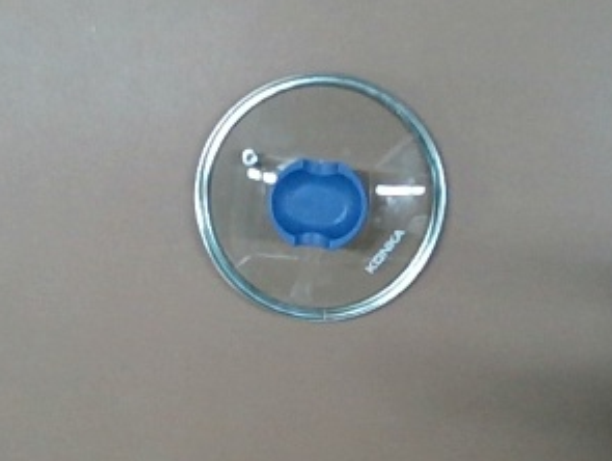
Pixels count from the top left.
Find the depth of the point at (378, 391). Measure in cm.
around 57.9 cm
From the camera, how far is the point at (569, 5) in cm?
around 54.7 cm
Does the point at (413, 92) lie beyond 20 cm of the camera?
yes
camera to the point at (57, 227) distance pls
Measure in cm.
around 57.6 cm
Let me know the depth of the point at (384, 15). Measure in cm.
around 55.2 cm
